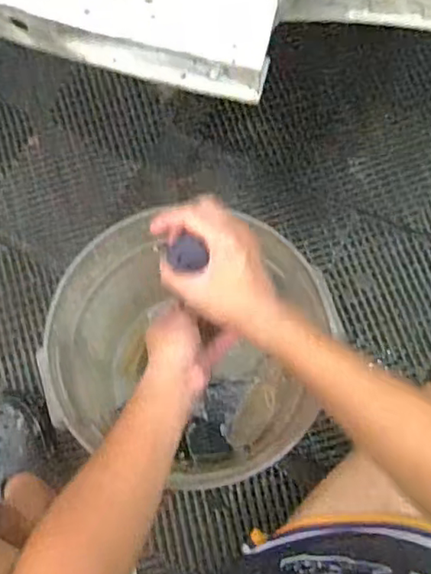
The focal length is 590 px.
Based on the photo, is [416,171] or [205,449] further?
[416,171]

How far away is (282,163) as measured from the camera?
40.13 inches

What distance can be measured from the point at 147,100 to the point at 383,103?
411 millimetres

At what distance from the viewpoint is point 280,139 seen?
102.1 centimetres

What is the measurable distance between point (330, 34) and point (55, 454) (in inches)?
32.42

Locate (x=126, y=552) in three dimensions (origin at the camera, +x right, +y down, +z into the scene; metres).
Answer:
(-0.069, 0.205, 0.444)

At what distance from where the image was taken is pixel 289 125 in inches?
40.06

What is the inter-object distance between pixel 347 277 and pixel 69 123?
21.80 inches

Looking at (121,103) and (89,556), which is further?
(121,103)

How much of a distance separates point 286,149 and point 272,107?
3.01 inches

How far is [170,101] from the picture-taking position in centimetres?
104.6

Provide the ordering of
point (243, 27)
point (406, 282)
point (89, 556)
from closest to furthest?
point (89, 556) → point (243, 27) → point (406, 282)

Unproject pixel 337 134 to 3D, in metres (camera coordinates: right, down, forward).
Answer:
(0.207, -0.258, 1.024)

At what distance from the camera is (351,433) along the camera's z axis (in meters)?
0.478

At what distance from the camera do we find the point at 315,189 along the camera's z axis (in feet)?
3.297

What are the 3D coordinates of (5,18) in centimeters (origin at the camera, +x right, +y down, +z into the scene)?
(-20.8, -26.6, 58.7)

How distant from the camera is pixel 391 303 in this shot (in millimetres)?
962

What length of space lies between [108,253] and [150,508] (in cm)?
32.5

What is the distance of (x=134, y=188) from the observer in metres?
1.032

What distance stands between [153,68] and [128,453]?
382 millimetres

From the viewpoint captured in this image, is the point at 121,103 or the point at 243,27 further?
the point at 121,103

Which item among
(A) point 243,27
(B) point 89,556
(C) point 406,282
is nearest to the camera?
(B) point 89,556

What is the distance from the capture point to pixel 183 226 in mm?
546
